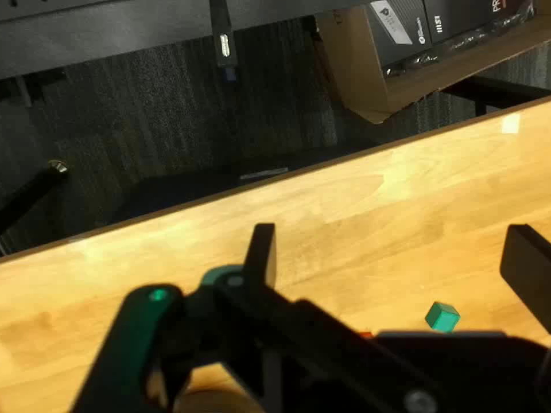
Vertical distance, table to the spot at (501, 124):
0 millimeters
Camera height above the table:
460 millimeters
